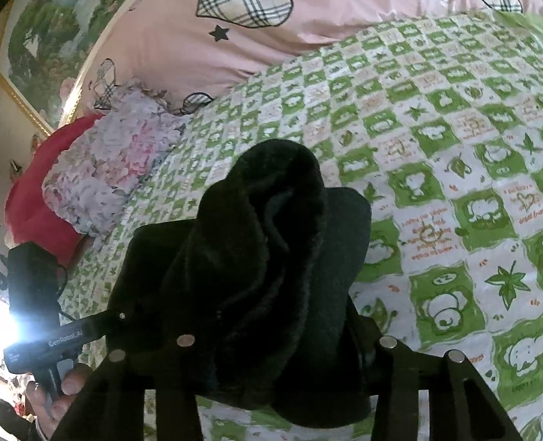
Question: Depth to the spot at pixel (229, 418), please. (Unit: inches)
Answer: 5.5 in or so.

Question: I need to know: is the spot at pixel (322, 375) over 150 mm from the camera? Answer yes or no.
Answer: No.

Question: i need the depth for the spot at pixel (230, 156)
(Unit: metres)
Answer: Estimated at 0.368 m.

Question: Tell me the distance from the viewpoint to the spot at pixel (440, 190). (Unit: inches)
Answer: 5.6 in.

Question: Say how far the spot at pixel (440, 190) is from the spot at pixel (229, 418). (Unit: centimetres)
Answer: Roughly 23.6 cm.

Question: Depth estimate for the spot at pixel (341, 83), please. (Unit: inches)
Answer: Roughly 12.6 in.

